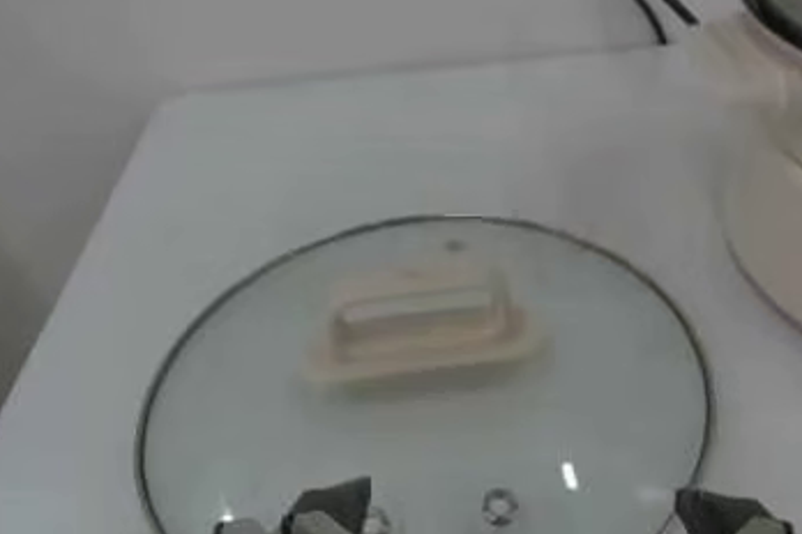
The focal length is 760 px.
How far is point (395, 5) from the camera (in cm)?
61.6
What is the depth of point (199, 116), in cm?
61.4
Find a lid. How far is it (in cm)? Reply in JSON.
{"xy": [452, 357], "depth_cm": 35.2}
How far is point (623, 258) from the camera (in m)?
0.448
